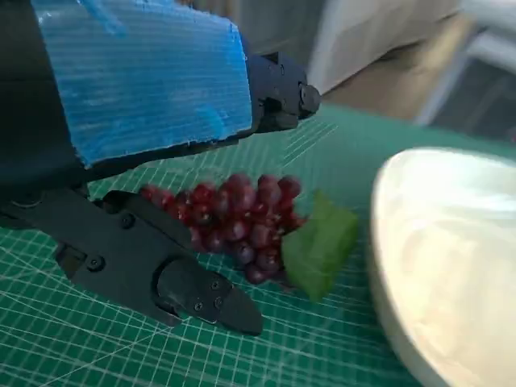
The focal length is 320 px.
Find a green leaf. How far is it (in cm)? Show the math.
Pixel: (316, 250)
Edges: (293, 284), (344, 208)
Span in pixels = √((344 - 293)² + (284 - 208)²) = 92 px
Real span ≈ 6.3 cm
Depth = focal length × real span / span in pixels = 320 × 6.3 / 92 = 21.9 cm
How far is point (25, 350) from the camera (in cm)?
18.8
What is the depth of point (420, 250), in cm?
29.2
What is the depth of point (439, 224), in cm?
32.0
